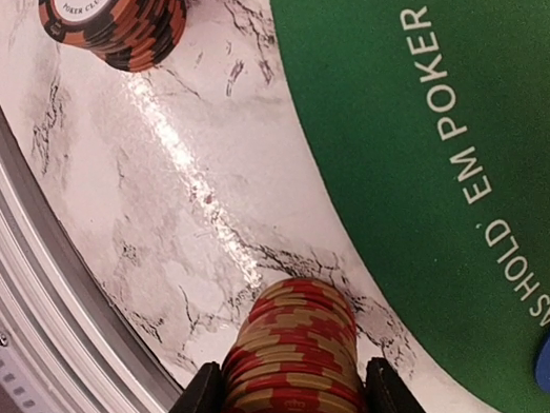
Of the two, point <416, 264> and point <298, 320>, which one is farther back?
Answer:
point <416, 264>
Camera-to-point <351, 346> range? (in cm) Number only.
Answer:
10.4
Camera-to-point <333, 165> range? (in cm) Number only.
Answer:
11.9
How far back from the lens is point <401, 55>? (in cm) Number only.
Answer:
10.9
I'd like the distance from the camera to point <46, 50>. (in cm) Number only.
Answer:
12.7
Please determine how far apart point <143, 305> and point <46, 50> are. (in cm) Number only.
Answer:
11.9
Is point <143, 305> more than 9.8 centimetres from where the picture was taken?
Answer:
yes
